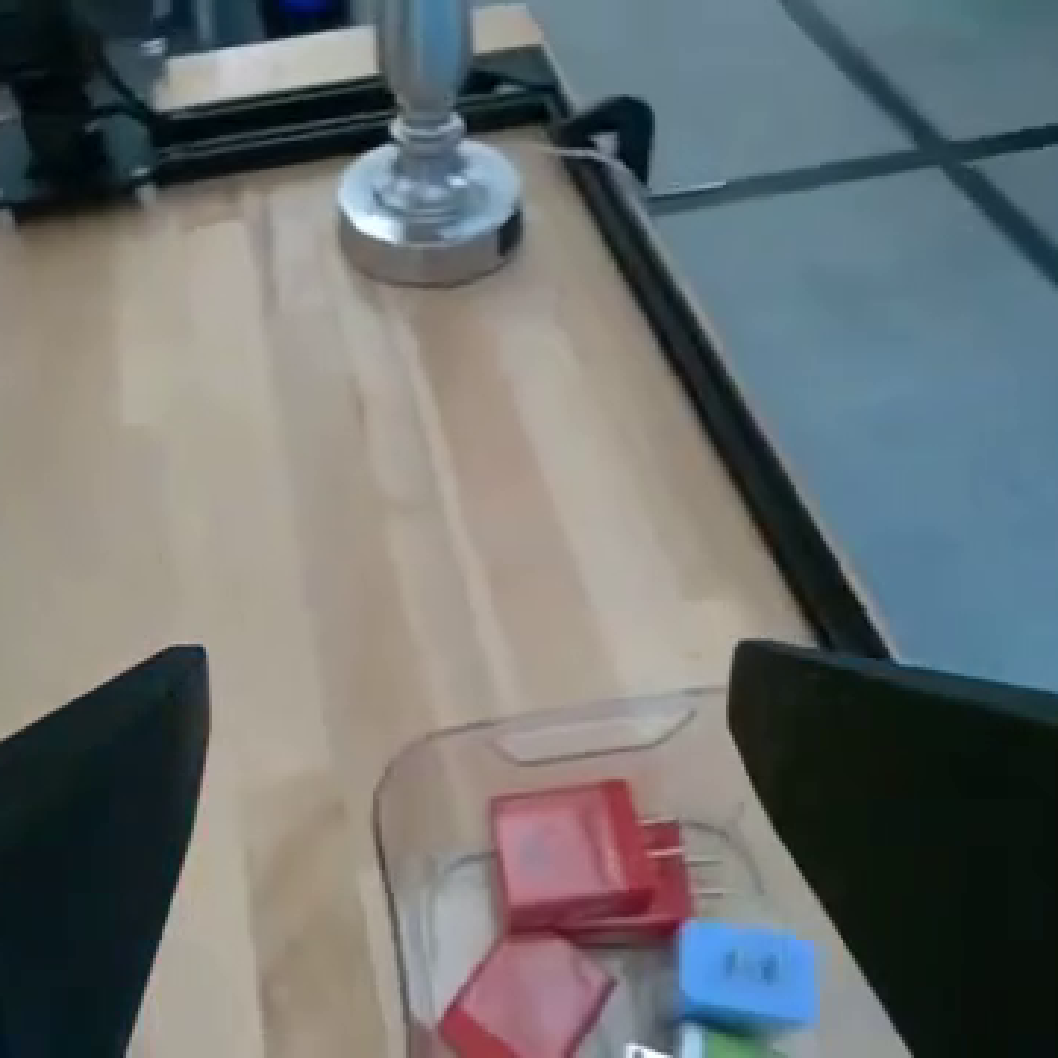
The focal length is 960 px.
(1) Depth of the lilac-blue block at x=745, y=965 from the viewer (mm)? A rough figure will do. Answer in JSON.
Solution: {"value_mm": 331}
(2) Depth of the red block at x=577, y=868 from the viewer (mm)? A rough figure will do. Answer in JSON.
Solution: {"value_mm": 356}
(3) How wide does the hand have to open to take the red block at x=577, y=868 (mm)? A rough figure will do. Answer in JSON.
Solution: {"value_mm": 55}
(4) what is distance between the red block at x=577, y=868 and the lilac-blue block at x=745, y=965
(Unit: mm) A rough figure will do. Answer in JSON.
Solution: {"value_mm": 64}
